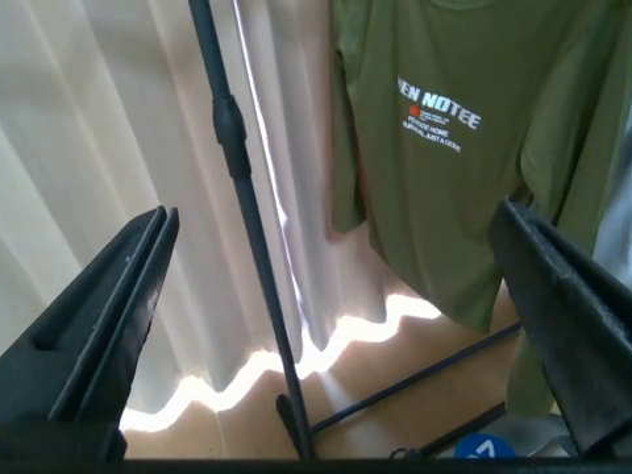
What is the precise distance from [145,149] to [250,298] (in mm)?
448

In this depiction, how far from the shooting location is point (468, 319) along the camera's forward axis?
2.426 ft

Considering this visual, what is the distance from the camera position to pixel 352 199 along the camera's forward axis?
87.4cm

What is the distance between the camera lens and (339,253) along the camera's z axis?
3.339ft

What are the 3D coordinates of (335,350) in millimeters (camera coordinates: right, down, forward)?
(54, 314, 1189)

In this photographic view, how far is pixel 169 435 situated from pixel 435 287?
0.781 meters

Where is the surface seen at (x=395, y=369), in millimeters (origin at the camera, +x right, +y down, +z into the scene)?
(212, 350, 1141)

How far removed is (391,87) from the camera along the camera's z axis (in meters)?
0.634

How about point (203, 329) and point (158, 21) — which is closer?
point (158, 21)

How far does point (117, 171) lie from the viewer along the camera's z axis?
2.428 ft

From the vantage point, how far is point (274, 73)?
73.4cm

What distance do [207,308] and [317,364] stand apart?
0.361 metres

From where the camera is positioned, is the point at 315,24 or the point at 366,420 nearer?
the point at 315,24

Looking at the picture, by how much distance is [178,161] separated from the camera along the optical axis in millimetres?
772

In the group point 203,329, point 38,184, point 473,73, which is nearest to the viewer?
point 473,73

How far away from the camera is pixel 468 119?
1.838ft

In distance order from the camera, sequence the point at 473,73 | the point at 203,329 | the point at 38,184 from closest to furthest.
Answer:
the point at 473,73 → the point at 38,184 → the point at 203,329

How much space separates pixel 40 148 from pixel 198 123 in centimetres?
25.4

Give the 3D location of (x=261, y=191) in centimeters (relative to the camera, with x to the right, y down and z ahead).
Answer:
(-10.8, -9.1, 85.0)

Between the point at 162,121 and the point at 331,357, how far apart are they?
766 millimetres

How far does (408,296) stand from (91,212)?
85.1 cm

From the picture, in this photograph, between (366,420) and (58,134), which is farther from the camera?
(366,420)

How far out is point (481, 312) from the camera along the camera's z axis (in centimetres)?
72.6
